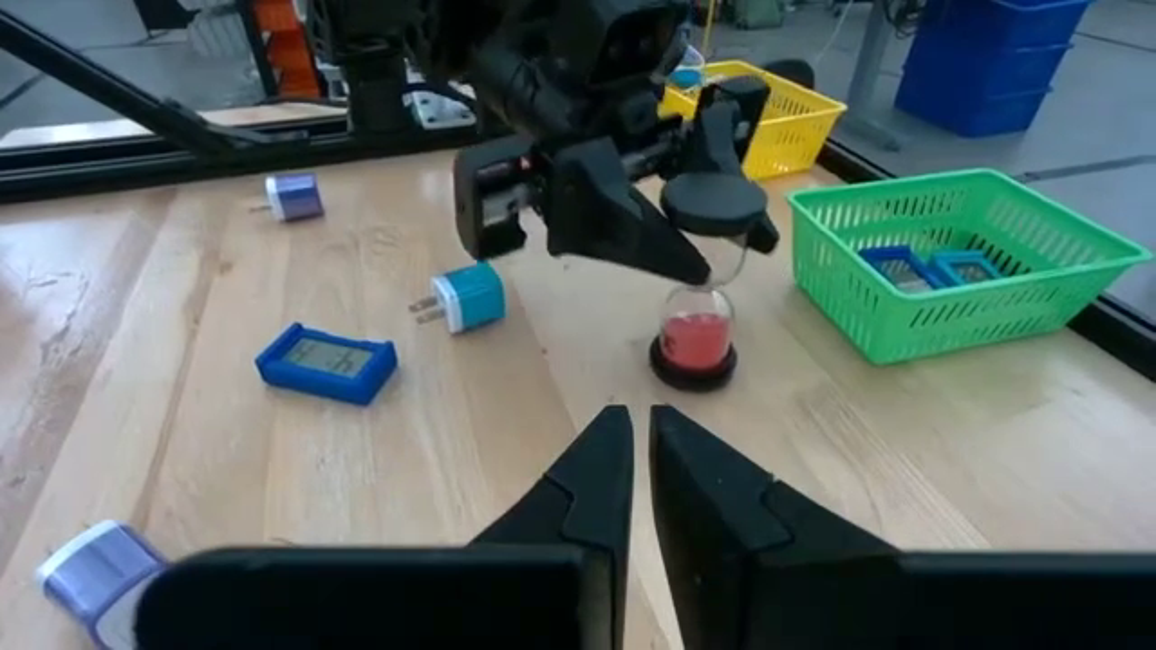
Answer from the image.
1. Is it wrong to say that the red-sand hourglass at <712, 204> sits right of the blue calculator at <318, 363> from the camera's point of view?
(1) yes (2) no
(2) no
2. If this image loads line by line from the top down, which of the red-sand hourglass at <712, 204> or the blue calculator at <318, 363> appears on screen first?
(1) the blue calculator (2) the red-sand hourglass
(2) the red-sand hourglass
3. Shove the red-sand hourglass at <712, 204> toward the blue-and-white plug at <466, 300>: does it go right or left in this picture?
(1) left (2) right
(1) left
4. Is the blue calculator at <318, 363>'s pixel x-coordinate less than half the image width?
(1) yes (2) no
(1) yes
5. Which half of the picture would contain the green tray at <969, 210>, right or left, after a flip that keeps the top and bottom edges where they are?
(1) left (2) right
(1) left
